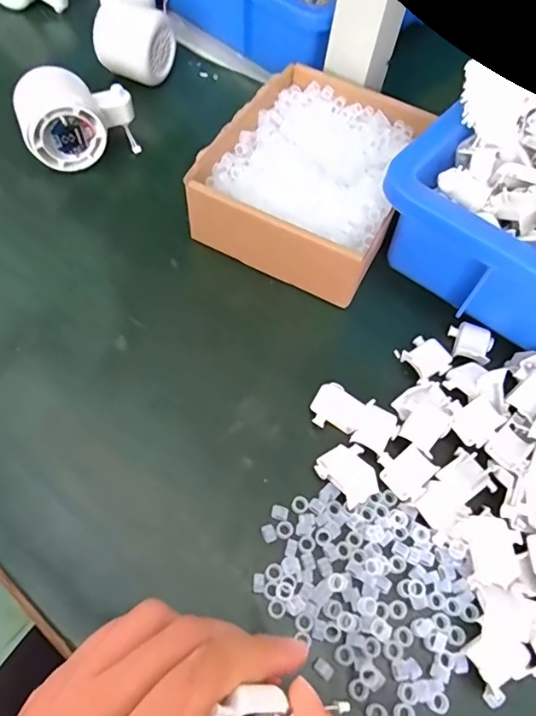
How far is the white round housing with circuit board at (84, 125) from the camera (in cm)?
38.5
